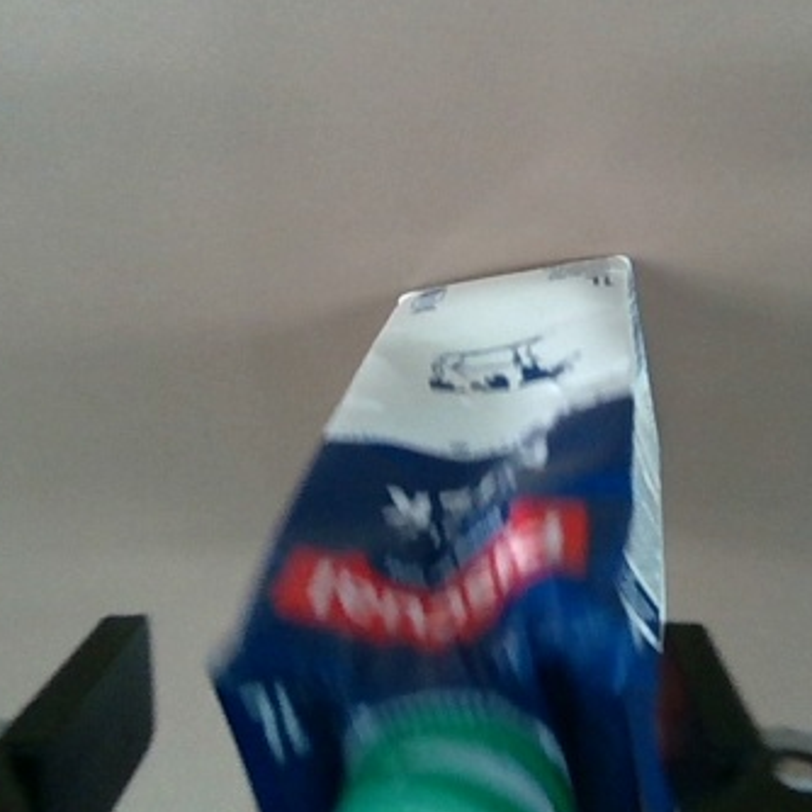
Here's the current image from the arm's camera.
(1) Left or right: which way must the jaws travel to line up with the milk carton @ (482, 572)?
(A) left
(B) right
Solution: (B) right
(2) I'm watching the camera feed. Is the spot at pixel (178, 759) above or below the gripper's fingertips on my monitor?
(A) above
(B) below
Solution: (B) below
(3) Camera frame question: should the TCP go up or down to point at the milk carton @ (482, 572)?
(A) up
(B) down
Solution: (A) up
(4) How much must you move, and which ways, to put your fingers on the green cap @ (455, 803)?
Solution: right 0.8 centimetres, down 0.5 centimetres and back 3.4 centimetres
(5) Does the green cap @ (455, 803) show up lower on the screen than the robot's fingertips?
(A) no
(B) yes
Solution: (B) yes
